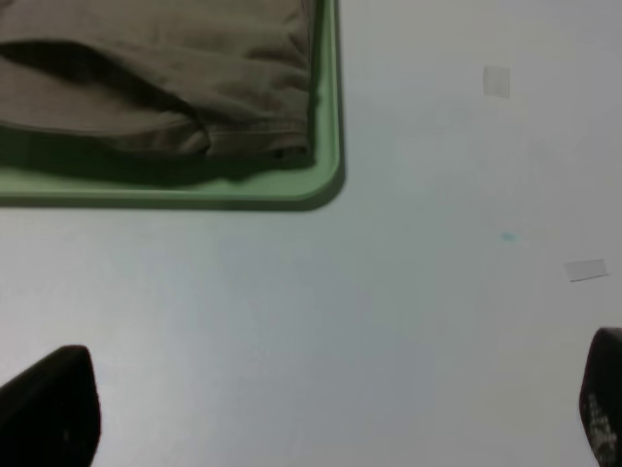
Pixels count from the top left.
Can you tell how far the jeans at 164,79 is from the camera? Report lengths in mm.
362 mm
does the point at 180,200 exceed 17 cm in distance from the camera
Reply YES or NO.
YES
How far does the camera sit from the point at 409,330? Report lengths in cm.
35.6 cm
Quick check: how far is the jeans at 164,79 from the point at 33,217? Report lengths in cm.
12.1 cm
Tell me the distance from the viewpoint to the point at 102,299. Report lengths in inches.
14.0 in
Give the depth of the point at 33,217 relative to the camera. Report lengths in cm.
37.6 cm
